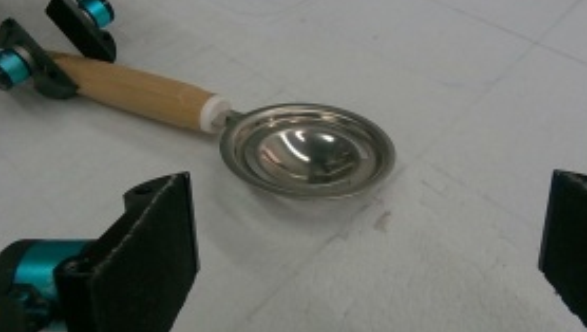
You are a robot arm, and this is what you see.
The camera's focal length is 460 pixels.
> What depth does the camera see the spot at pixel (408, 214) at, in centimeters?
18.7 centimeters.
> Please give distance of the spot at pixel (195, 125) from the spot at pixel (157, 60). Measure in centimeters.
7.8 centimeters.
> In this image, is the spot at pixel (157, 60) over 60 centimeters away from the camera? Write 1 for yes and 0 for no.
0
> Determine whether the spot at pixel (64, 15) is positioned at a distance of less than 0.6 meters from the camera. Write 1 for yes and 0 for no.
1
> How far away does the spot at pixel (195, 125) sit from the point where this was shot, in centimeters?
20.5 centimeters.
